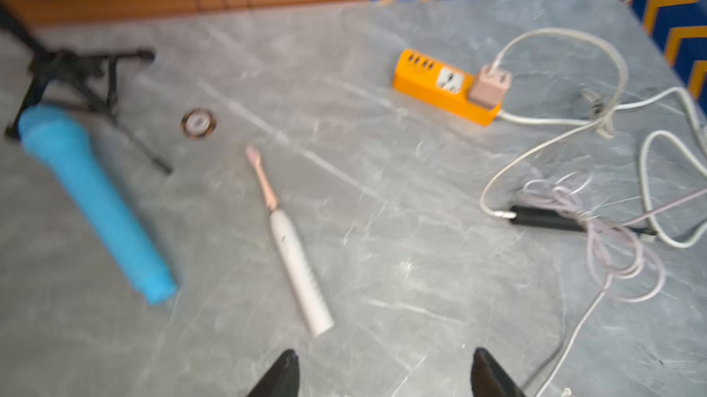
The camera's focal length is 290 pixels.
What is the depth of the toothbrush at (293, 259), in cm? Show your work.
Real span ≈ 22.2 cm
Edges: (248, 145), (323, 332)
Span in pixels = sqrt((323 - 248)^2 + (332 - 145)^2) = 201 px
Depth = focal length * real span / span in pixels = 290 * 22.2 / 201 = 32.0 cm
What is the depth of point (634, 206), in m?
0.43
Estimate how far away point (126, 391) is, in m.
0.27
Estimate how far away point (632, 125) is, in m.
0.48
